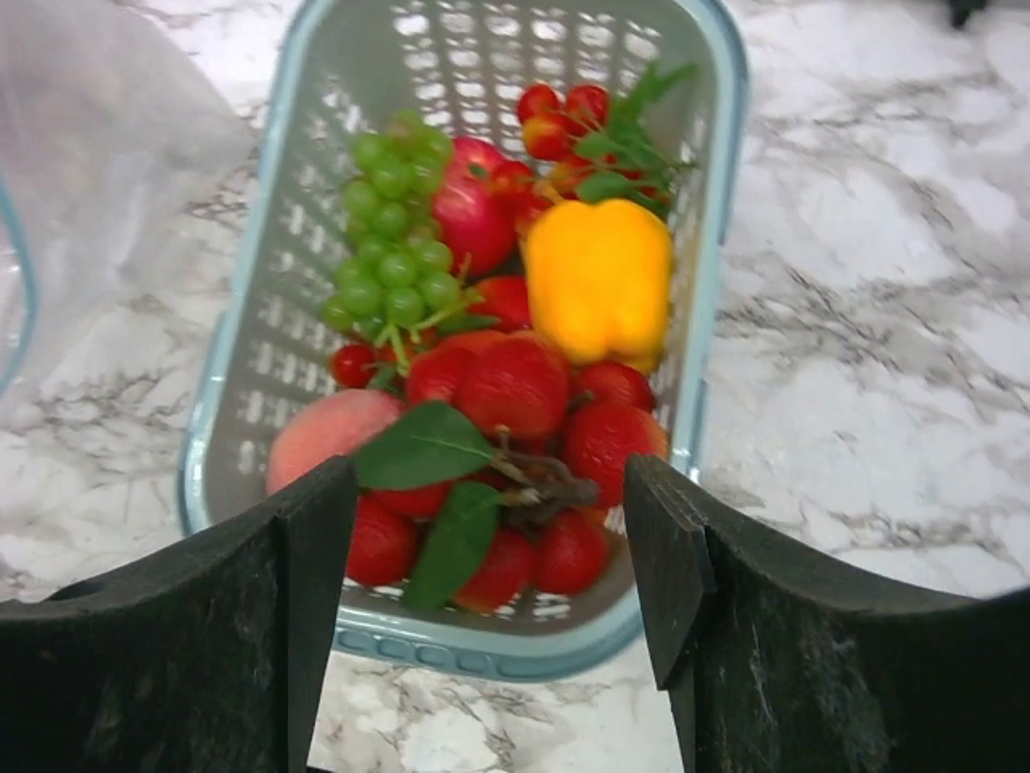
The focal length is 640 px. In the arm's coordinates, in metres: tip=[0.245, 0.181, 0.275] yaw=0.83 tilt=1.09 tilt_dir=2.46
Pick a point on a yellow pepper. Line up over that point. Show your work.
Yellow pepper: at (599, 261)
Going straight down, the gripper lands at: (516, 483)
Gap right in the image ≈ 0.033 m
Gap up in the image ≈ 0.100 m
Image right, in the arm's axes = (cos(yaw), sin(yaw)) = (cos(0.83), sin(0.83)) = (0.675, 0.738)
Image up, in the arm's axes = (-sin(yaw), cos(yaw)) = (-0.738, 0.675)
Move = gap right * image right + gap up * image up = 0.033 * (0.675, 0.738) + 0.100 * (-0.738, 0.675) = (-0.052, 0.092) m
New position = tip + move = (0.245, 0.181) + (-0.052, 0.092) = (0.193, 0.273) m
Length of the move = sqrt((-0.052)^2 + 0.092^2) = 0.106 m
Already lined up (within 0.02 m)? 0.106 >= 0.02, so no
